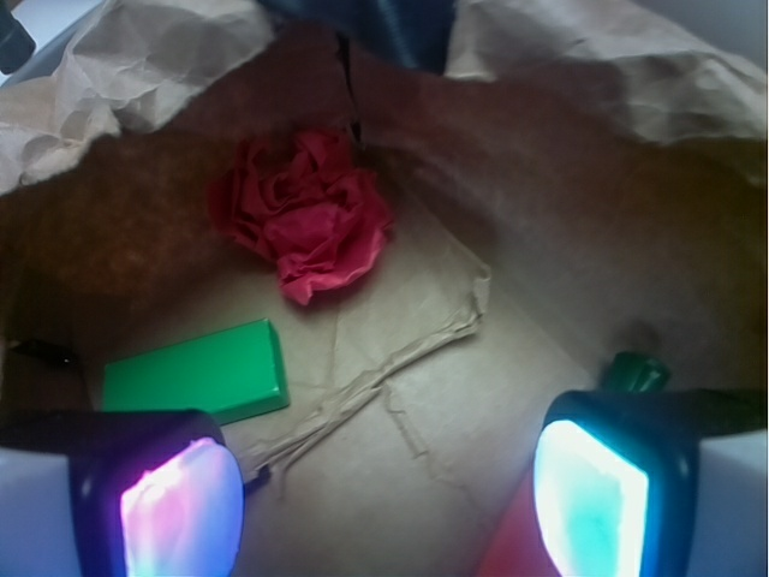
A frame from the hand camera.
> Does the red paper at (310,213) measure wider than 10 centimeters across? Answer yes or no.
no
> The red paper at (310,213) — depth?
11.9 centimeters or so.
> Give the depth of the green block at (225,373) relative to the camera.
That's 13.1 centimeters.
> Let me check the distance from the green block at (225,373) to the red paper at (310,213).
It comes to 6.0 centimeters.
